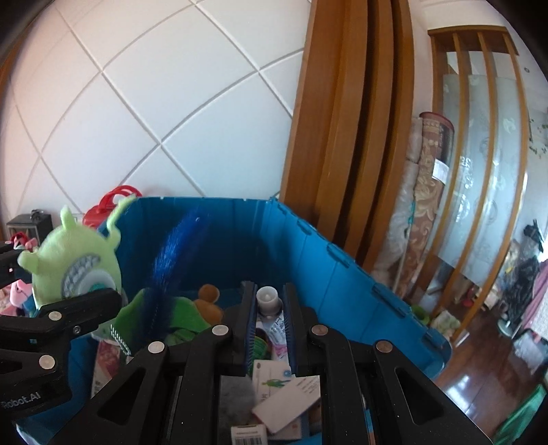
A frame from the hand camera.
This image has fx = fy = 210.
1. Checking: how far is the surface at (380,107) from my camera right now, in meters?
0.58 meters.
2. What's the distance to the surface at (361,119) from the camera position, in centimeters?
62 centimeters.
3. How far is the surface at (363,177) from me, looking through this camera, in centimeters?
68 centimeters.
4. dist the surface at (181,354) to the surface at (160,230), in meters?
0.52 meters.
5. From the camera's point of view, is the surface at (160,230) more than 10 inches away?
Yep.
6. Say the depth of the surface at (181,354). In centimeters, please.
7 centimeters.
